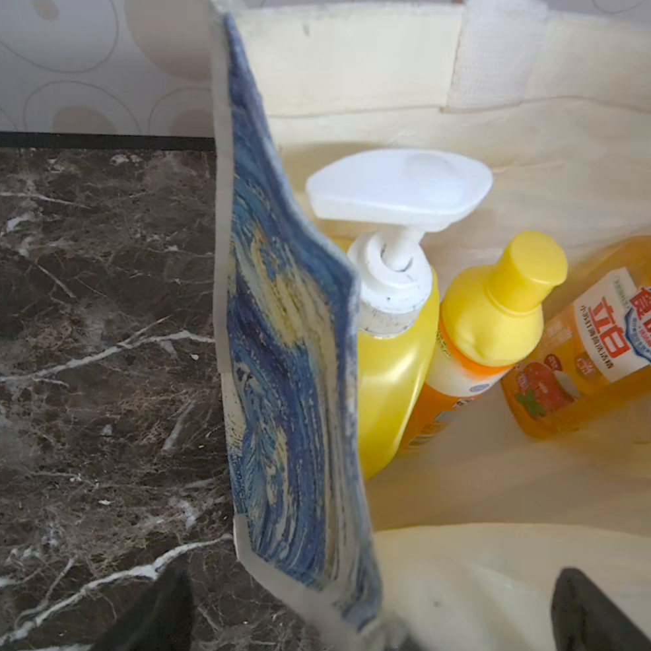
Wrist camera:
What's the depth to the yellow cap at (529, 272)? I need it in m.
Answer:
Its depth is about 0.188 m.
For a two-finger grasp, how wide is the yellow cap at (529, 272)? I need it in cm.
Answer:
About 2.5 cm, judging by the image.
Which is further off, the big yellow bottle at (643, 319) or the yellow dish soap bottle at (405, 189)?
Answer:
The big yellow bottle sits farther back.
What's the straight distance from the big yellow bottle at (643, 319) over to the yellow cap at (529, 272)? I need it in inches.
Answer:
Estimated: 6.1 in.
